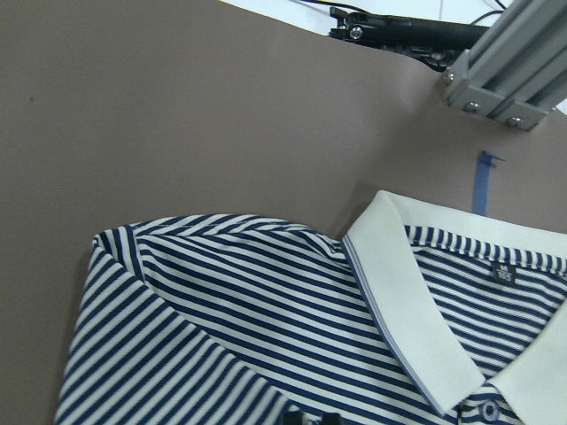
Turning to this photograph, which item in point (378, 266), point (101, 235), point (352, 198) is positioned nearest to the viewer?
point (101, 235)

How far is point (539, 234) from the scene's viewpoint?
261 mm

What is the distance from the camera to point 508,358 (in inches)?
9.16

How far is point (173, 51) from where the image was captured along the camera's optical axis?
26.3 cm

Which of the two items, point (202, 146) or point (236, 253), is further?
point (202, 146)

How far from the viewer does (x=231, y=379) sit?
19.5 centimetres

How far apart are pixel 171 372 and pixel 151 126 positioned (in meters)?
0.14

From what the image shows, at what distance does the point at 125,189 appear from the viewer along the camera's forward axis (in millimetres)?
226

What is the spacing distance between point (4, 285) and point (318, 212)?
166mm

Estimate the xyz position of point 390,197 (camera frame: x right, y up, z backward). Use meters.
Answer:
(0.063, 0.010, -0.243)

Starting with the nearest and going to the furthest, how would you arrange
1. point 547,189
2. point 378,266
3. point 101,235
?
1. point 101,235
2. point 378,266
3. point 547,189

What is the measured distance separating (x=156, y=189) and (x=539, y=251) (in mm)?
233

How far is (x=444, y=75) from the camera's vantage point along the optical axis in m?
0.29

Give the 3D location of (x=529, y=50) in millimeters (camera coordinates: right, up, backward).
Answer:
(141, 95, -236)

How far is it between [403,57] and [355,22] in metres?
0.10

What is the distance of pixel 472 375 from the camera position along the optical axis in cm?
21.8

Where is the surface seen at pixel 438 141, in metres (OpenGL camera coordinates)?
(0.104, 0.050, -0.279)

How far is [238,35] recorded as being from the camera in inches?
10.95

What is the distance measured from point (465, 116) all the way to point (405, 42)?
0.13 meters

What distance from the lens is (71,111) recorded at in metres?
0.23

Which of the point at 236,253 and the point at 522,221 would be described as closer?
the point at 236,253

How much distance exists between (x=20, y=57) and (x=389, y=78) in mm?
234

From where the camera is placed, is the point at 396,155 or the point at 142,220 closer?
the point at 142,220
